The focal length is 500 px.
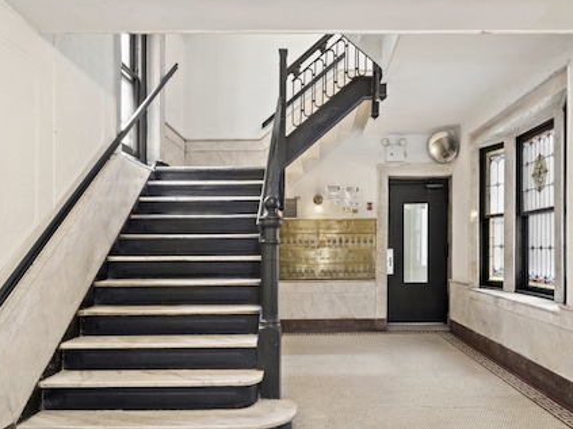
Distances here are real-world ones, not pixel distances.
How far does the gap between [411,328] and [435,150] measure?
2.32m

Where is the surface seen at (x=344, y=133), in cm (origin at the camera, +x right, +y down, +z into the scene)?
(74, -102, 633)

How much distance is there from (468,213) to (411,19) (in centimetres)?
342

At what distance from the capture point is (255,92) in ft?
23.6

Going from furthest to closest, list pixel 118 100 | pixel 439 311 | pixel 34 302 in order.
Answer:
pixel 439 311, pixel 118 100, pixel 34 302

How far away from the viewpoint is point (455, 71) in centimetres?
410

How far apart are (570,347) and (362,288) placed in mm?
3237

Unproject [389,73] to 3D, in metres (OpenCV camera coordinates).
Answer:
(0.86, -1.17, 4.19)

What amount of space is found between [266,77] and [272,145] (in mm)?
3153

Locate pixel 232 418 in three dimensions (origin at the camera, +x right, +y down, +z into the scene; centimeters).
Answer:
(-30, 112, 268)

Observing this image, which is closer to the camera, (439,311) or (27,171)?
(27,171)

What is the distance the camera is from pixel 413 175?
6495 mm

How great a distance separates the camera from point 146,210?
4.83 metres

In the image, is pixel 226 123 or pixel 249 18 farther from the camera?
pixel 226 123

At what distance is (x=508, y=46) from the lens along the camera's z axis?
3585 millimetres

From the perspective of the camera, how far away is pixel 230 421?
8.66 ft

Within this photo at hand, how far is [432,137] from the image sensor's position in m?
6.27

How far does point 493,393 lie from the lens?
12.1ft

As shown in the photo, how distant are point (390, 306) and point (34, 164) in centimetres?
497

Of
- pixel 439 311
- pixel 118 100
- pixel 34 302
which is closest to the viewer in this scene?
pixel 34 302

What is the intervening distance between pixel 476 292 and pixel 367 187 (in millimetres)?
1958

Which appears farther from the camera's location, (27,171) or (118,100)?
(118,100)

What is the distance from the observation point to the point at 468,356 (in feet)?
16.1
